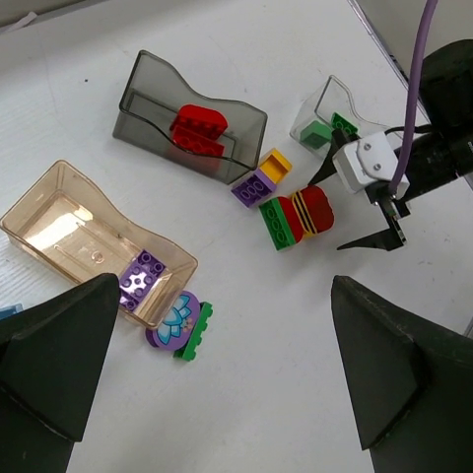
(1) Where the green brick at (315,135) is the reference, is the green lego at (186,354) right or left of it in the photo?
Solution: left
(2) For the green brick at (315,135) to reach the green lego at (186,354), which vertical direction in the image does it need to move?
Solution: down
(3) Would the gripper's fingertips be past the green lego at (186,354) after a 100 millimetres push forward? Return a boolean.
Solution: true
